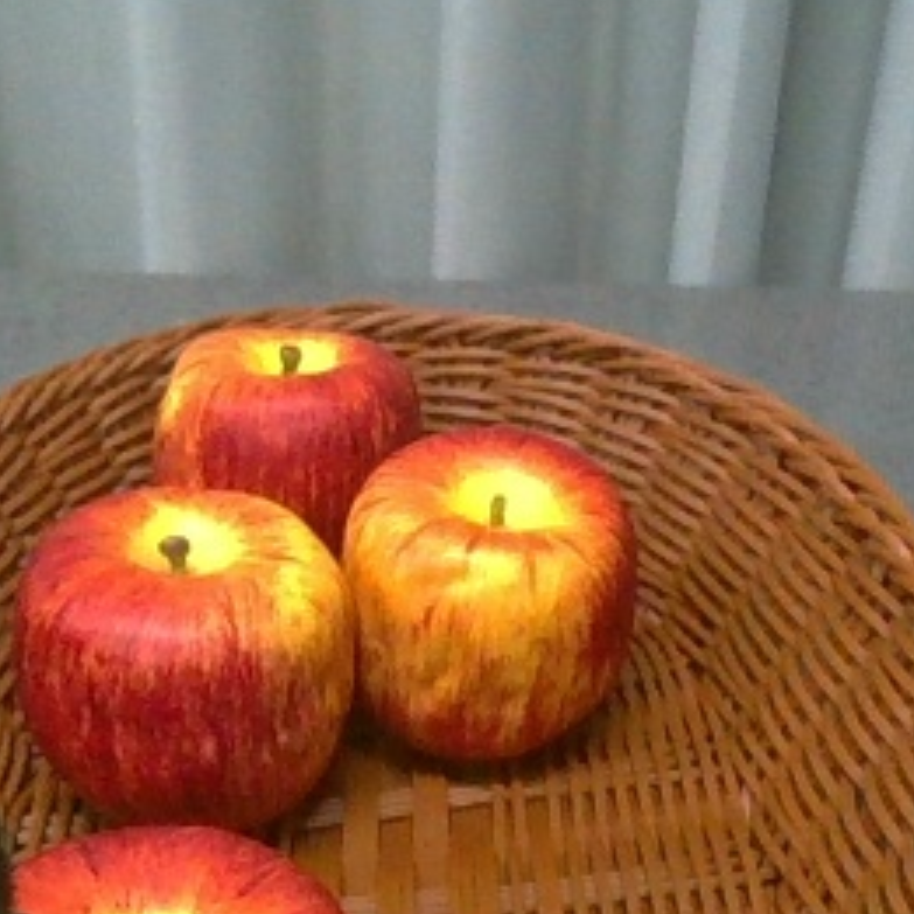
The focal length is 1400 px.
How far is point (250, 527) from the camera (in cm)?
29.2
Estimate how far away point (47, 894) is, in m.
0.196
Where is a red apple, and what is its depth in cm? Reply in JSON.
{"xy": [492, 537], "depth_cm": 29.2}
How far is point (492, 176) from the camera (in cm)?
62.7
